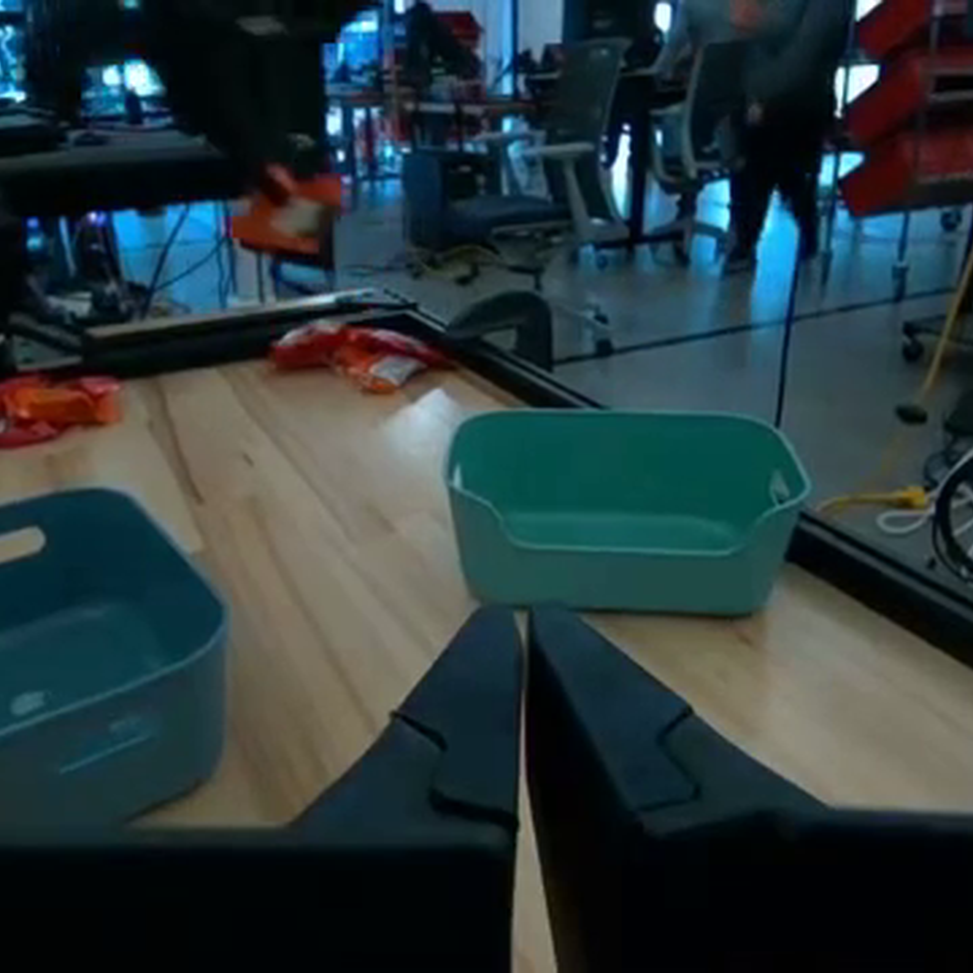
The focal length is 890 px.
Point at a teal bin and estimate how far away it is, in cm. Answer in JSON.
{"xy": [625, 509], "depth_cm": 45.8}
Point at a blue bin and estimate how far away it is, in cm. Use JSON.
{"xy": [60, 644], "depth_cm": 38.0}
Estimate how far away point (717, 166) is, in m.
3.757
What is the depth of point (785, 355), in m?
3.068
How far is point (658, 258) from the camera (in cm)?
446.5
